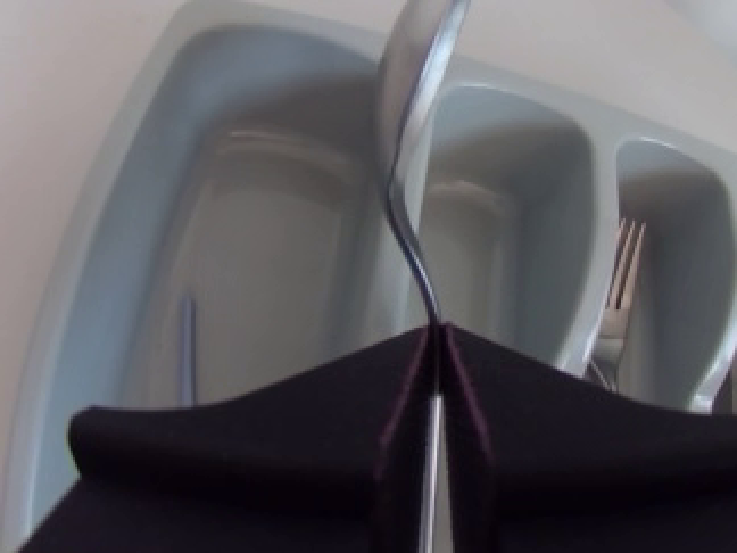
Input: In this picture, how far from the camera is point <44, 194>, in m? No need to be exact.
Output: approx. 0.18 meters
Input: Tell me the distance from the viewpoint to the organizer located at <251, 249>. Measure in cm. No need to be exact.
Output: approx. 19 centimeters
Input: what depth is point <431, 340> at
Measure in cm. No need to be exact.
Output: approx. 10 centimeters
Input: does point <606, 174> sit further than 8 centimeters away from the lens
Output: yep
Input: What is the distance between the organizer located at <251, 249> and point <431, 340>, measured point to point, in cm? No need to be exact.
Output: approx. 11 centimeters
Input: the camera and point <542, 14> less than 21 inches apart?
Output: yep
